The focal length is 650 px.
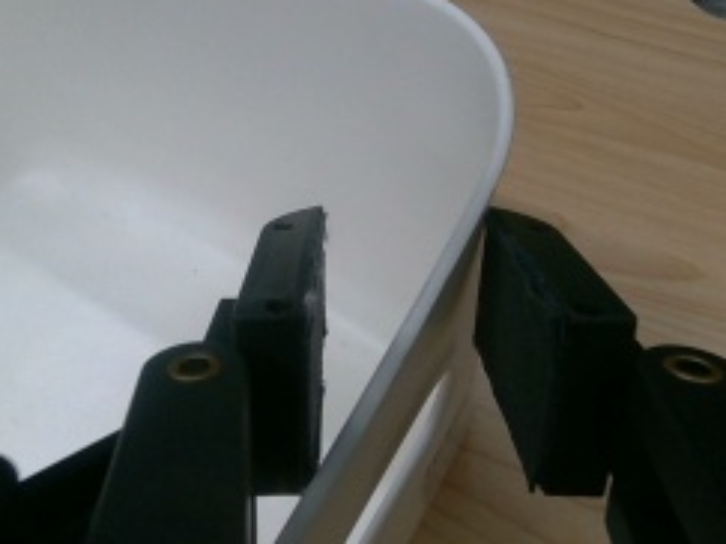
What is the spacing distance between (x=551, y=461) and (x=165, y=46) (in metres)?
0.16

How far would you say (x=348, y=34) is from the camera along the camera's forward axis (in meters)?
0.14

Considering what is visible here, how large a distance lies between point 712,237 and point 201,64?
19.6 cm

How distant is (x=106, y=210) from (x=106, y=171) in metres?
0.02

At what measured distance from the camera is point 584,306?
0.07m

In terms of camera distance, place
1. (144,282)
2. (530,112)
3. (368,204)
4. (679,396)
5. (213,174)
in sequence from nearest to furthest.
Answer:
1. (679,396)
2. (368,204)
3. (213,174)
4. (144,282)
5. (530,112)

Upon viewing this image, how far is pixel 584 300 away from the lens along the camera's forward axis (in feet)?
0.24

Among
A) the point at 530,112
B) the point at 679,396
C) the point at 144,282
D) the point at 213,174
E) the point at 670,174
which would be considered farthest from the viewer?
the point at 530,112

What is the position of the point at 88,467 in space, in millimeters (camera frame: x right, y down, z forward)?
(-26, 19, 62)

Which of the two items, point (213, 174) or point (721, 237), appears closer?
point (213, 174)

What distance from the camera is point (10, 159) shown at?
0.25m

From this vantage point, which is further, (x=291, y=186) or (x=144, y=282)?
(x=144, y=282)

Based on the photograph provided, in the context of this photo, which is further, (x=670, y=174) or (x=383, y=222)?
(x=670, y=174)

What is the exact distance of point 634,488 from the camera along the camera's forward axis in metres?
0.07

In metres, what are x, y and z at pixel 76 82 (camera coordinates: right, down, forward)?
(-0.098, -0.065, 0.213)

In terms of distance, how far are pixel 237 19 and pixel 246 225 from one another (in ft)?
0.24

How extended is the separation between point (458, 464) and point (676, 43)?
0.723 feet

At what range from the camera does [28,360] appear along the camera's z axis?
0.23 m

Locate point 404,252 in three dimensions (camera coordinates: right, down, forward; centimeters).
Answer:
(1.1, -0.6, 18.2)

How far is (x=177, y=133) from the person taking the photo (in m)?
0.20

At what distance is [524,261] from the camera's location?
83 millimetres

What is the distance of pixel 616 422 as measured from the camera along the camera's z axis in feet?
0.24

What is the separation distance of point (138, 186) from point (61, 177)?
0.133 feet
